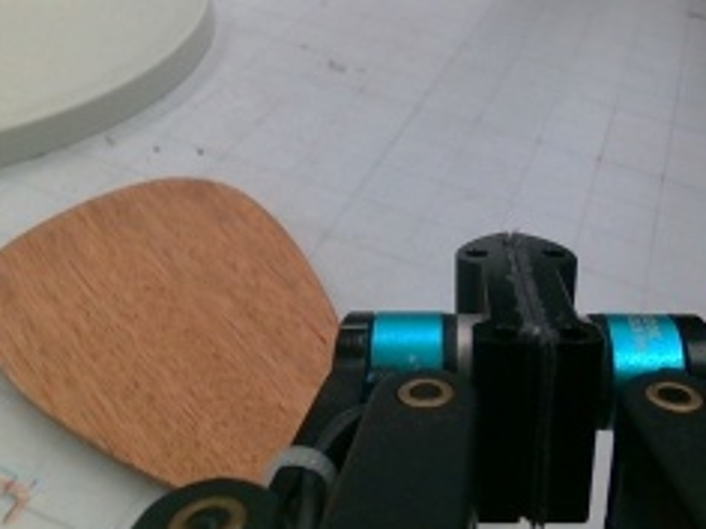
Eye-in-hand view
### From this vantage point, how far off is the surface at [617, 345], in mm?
About 76 millimetres

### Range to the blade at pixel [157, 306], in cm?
About 16.9 centimetres

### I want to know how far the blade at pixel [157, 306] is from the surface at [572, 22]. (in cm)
About 24.4 centimetres

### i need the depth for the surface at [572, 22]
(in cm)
About 30.5 centimetres

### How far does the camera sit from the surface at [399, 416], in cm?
About 6.3 centimetres

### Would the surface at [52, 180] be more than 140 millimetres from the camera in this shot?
Yes

